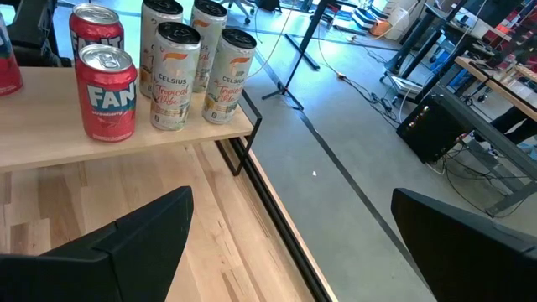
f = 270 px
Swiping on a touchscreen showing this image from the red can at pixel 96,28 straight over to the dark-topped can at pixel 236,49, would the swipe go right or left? right
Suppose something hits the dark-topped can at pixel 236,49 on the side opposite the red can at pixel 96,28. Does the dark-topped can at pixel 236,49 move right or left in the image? left
